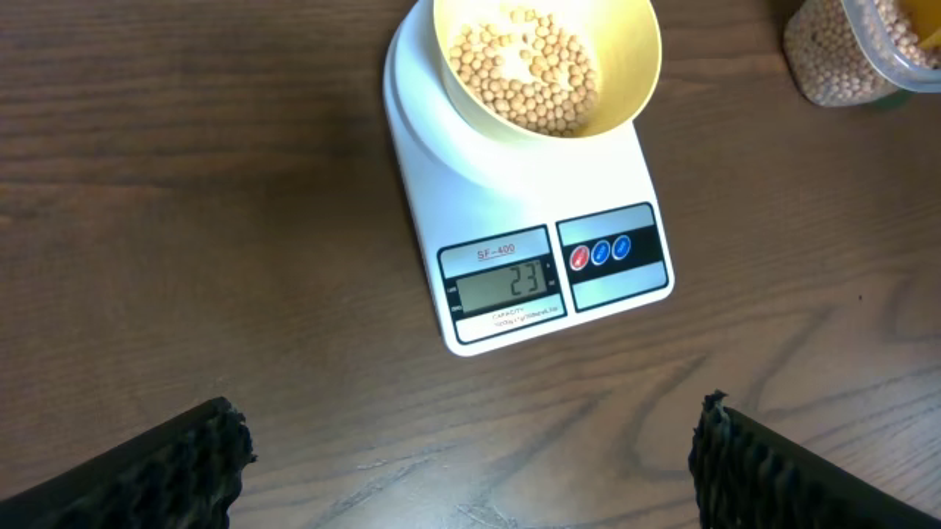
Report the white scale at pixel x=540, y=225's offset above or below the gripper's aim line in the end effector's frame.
Down: 0.029 meters.
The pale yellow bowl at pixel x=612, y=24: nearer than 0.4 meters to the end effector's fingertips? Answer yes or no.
Yes.
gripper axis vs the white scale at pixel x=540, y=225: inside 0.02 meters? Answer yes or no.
No.
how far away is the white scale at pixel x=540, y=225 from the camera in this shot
Approx. 0.278 meters.
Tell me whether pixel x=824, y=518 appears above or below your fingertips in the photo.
Below.
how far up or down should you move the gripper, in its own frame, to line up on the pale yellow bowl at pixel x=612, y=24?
Up: 0.077 meters.
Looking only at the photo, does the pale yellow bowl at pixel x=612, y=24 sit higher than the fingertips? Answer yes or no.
Yes.
